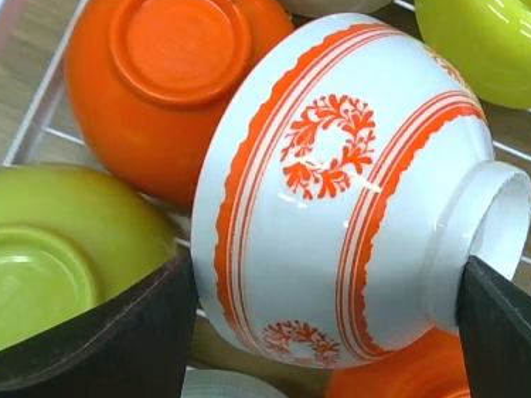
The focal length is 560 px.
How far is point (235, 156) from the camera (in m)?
0.13
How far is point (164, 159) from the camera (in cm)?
22.2
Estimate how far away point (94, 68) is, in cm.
21.2
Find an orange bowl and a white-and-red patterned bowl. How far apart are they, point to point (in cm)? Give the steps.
Orange bowl: at (170, 37), depth: about 21.0 cm
White-and-red patterned bowl: at (353, 186), depth: about 13.1 cm
Difference in the image plane: about 9.0 cm
Depth difference = 21.0 - 13.1 = 7.9 cm
Distance = sqrt(difference in the image plane^2 + depth difference^2) = sqrt(9.0^2 + 7.9^2) = 12.0 cm
